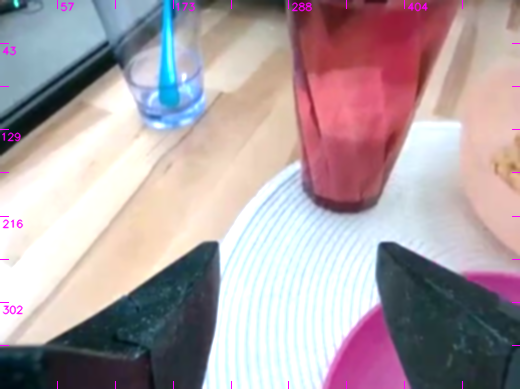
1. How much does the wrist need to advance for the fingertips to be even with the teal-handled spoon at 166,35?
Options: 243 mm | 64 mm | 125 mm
243 mm
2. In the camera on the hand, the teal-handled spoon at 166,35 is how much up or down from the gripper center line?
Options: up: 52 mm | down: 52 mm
up: 52 mm
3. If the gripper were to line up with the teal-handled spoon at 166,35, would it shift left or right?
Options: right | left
left
